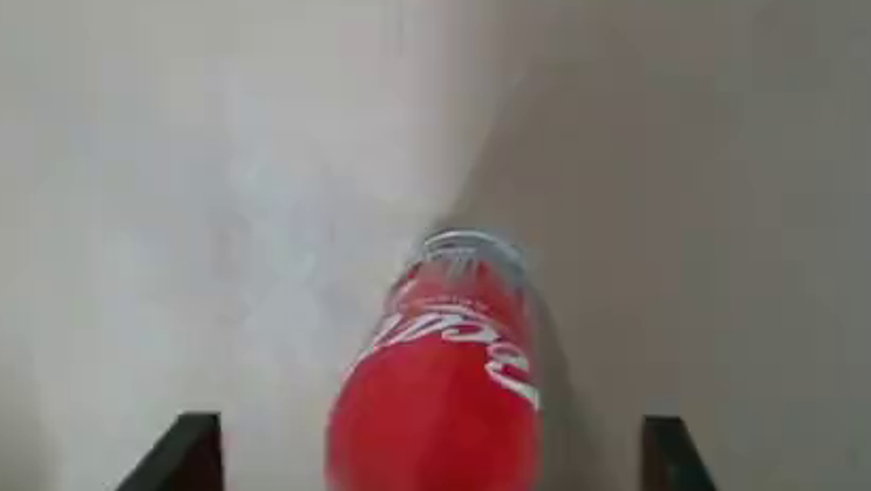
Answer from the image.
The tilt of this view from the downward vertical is 16°.
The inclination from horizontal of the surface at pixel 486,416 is 76°.
